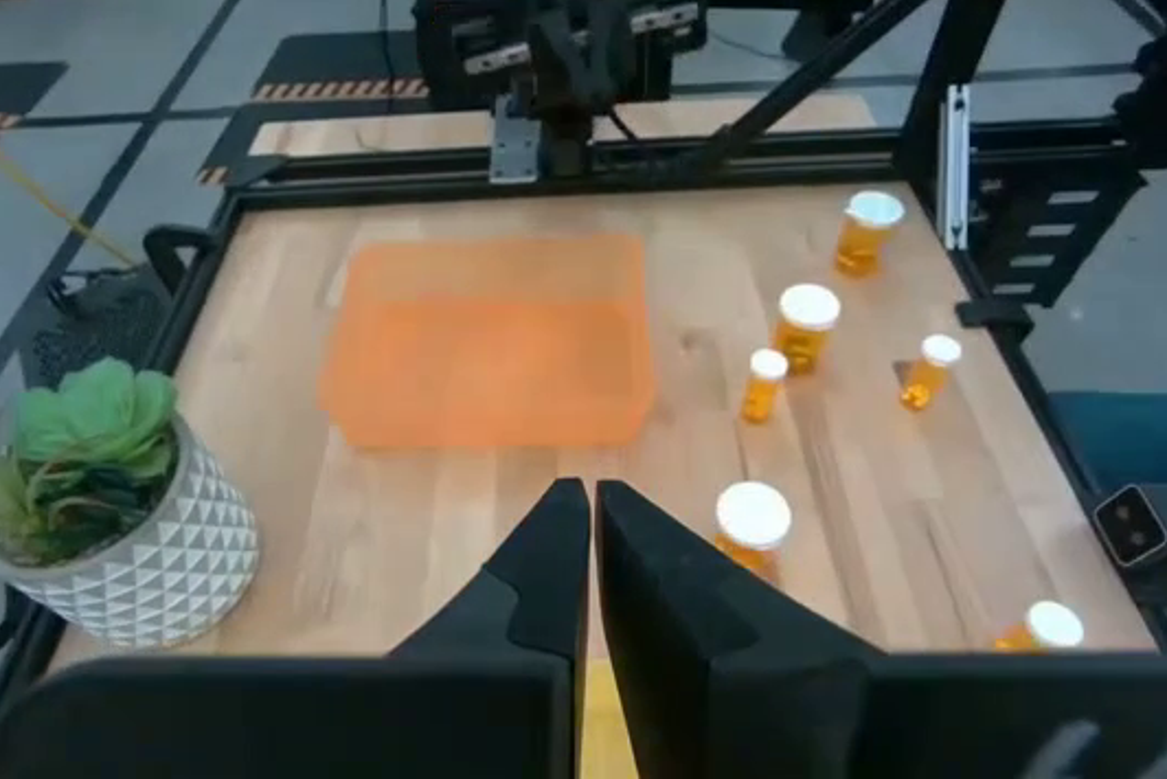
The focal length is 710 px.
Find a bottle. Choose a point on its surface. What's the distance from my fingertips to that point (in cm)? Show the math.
Where the fingertips would meet: pixel (593, 514), depth ≈ 11.0 cm
Bottle: pixel (928, 371), depth ≈ 53.2 cm
Forward = object depth - fingertip depth = 53.2 - 11.0 = 42.2 cm
Right of the fingertips ≈ 29.2 cm
Down from the fingertips ≈ -3.3 cm
Total distance = sqrt(forward^2 + right^2 + down^2) = sqrt(42.2^2 + 29.2^2 + (-3.3)^2) = 51.4 cm
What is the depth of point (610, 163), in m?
0.770
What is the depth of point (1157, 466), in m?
0.723
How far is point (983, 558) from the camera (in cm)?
48.1
